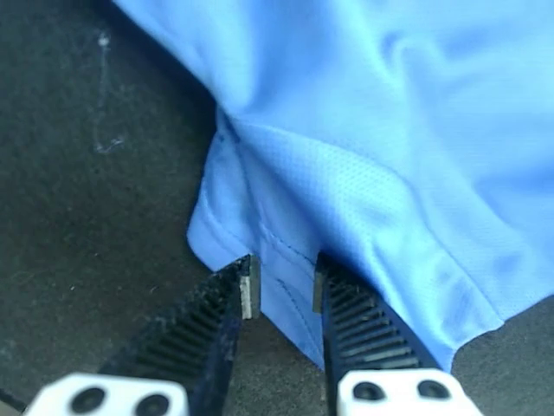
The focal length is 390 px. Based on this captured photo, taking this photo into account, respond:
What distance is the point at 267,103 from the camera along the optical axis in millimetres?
118

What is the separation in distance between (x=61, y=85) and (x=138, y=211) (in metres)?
0.05

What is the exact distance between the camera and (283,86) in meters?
0.12

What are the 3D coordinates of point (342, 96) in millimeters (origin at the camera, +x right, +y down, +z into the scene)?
(21, -31, 117)

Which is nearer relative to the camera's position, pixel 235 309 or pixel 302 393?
pixel 235 309

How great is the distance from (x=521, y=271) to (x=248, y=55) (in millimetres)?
124

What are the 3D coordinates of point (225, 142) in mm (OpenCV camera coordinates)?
(-16, -20, 133)

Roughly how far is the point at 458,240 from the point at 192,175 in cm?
9.9

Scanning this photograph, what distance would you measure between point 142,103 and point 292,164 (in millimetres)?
56

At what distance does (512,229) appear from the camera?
0.460ft

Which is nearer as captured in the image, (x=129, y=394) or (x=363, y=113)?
(x=129, y=394)

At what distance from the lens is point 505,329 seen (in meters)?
0.17

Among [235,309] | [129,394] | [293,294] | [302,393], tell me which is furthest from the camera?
[302,393]

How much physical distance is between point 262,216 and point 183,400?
0.07 metres

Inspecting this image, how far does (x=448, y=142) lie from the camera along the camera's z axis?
12.9 centimetres

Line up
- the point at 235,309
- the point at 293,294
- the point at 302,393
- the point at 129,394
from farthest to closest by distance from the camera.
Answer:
the point at 302,393 > the point at 293,294 > the point at 235,309 > the point at 129,394

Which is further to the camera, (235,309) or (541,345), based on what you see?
(541,345)

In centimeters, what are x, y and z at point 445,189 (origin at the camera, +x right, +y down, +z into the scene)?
(5.9, -0.4, 13.4)

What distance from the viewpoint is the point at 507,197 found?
0.14 metres

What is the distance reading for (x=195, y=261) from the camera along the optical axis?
15.5 cm

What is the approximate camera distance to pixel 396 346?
8.9cm

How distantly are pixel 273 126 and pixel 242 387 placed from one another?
4.92 inches

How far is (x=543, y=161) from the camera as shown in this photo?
0.426 ft
